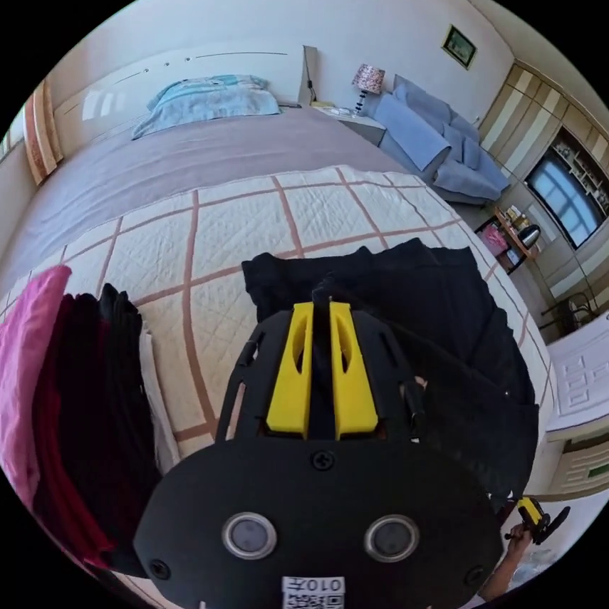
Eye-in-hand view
Input: Let me know the depth of the surface at (164, 201). In cm, please. Return JSON.
Output: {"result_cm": 35.1}
Input: Let me know the depth of the surface at (212, 234). In cm, please. Return JSON.
Output: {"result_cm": 32.4}
Input: Let me know the depth of the surface at (340, 263). In cm, please. Return JSON.
Output: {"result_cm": 31.0}
Input: Let me know the depth of the surface at (156, 241). In cm, please. Return JSON.
Output: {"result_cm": 30.0}
Input: Let me know the depth of the surface at (426, 268). In cm, please. Return JSON.
Output: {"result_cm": 31.2}
Input: Let me know the depth of the surface at (288, 266). In cm, please. Return JSON.
Output: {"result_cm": 30.1}
Input: Depth to the surface at (205, 251), please. In cm, please. Return JSON.
Output: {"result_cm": 30.5}
